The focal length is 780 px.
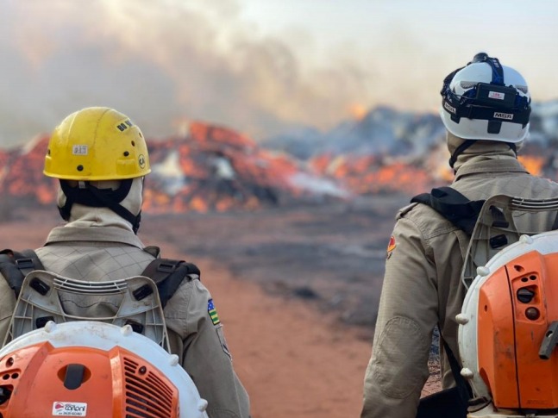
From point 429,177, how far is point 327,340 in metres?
26.9

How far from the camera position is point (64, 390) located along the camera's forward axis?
2.05m

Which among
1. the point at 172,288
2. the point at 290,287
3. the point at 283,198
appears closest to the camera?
the point at 172,288

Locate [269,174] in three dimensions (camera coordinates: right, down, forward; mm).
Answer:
(-389, -1414, 31985)

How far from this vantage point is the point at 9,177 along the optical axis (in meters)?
28.6

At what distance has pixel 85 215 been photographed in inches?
110

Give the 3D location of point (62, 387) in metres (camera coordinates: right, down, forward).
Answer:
(-0.57, 0.47, 2.05)

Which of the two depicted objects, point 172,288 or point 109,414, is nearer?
point 109,414

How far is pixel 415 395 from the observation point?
2.77 meters

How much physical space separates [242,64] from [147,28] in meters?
5.31

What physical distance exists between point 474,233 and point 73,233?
140 centimetres

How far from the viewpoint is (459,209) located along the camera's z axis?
2810 mm

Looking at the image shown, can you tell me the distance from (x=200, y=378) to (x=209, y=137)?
101 ft

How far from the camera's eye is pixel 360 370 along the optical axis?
9320 mm

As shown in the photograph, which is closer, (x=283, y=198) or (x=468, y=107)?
(x=468, y=107)

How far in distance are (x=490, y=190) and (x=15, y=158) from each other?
1096 inches

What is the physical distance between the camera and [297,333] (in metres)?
10.9

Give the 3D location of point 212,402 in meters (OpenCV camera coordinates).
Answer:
(-0.22, 0.65, 2.63)

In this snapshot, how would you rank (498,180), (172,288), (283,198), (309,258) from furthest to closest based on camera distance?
(283,198) → (309,258) → (498,180) → (172,288)

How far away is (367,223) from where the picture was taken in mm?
23858

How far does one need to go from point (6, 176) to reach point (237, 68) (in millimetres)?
12170

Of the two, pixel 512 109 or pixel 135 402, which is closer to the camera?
pixel 135 402

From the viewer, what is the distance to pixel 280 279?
1496 cm
